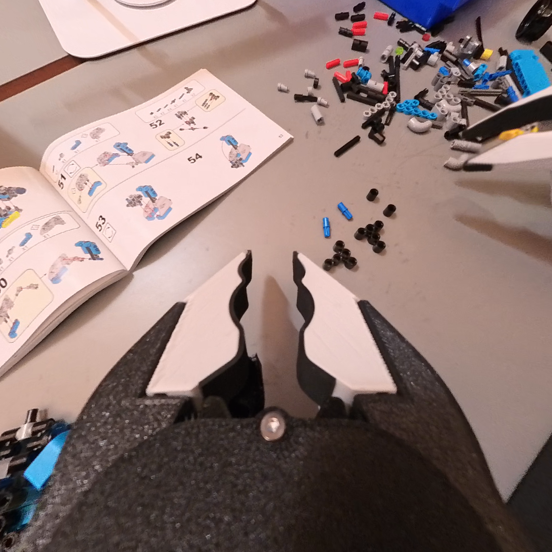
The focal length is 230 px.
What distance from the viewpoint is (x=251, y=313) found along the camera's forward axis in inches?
6.74

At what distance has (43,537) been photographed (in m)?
0.040

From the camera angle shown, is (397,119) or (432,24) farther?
(432,24)

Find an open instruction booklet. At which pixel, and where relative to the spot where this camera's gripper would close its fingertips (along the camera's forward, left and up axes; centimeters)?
[149,179], offset (3.7, 10.3, 6.5)

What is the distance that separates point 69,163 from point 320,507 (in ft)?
0.861

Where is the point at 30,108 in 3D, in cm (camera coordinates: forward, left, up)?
(21.9, 23.2, 15.8)

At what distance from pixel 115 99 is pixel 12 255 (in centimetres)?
17.4

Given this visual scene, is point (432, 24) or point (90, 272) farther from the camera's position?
point (432, 24)

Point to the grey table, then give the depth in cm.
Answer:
(418, 313), 17.3 cm

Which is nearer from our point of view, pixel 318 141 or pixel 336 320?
pixel 336 320

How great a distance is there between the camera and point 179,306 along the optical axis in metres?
0.092

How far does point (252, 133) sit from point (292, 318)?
0.570 ft

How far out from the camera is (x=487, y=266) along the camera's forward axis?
18.5 centimetres

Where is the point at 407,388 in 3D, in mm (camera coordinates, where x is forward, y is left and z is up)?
(63, -36, -31)

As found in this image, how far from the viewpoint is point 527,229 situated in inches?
7.67

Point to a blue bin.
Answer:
(424, 12)

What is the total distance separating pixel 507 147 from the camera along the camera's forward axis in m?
0.140

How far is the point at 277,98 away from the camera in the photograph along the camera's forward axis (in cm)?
23.1

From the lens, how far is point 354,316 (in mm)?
86

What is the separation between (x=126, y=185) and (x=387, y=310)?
0.225m
